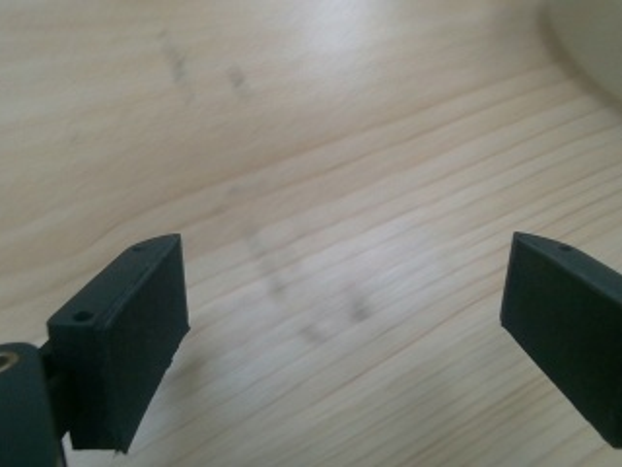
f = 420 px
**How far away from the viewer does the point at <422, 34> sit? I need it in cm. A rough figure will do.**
20 cm

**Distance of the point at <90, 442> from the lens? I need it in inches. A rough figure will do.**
3 in

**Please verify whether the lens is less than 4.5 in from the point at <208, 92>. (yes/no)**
no

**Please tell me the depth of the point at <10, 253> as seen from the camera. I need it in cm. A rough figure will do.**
13 cm

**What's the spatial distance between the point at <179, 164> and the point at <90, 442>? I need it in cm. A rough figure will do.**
10 cm

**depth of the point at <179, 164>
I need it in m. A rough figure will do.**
0.15 m

